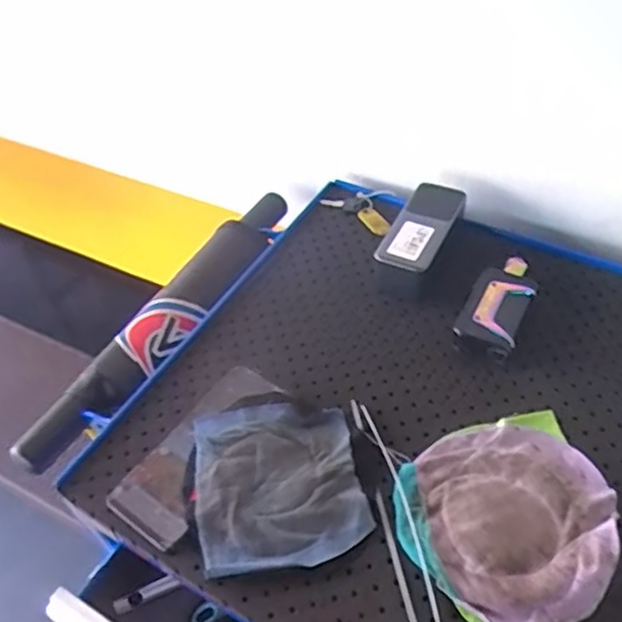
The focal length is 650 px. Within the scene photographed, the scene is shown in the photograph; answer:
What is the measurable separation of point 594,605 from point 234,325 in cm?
38.7

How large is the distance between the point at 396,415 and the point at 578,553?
178mm

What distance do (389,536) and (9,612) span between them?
1539mm

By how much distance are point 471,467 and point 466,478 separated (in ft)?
0.038

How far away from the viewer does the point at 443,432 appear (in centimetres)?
54.6

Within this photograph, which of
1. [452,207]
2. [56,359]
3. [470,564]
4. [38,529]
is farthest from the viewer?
[38,529]

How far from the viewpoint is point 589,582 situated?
435mm

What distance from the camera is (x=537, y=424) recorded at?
54.0cm

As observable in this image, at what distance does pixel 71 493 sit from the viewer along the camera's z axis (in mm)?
542

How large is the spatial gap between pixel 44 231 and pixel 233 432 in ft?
4.610

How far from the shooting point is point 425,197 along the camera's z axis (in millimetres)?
670

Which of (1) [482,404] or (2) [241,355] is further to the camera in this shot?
(2) [241,355]

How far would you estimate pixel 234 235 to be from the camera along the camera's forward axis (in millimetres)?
804

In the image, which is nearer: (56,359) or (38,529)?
(56,359)

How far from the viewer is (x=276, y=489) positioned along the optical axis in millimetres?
517

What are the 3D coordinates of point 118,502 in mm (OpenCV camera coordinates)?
(-158, 156, 530)

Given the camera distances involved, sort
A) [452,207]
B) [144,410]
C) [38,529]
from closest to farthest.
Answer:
[144,410]
[452,207]
[38,529]

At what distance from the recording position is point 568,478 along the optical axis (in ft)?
1.657

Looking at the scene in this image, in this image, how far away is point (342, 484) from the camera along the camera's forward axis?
0.516m

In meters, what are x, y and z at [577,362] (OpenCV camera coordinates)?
(0.241, 0.047, 0.587)

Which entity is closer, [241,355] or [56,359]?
[241,355]

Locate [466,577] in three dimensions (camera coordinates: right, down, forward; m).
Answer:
(0.109, 0.186, 0.452)

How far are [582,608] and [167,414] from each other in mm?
365
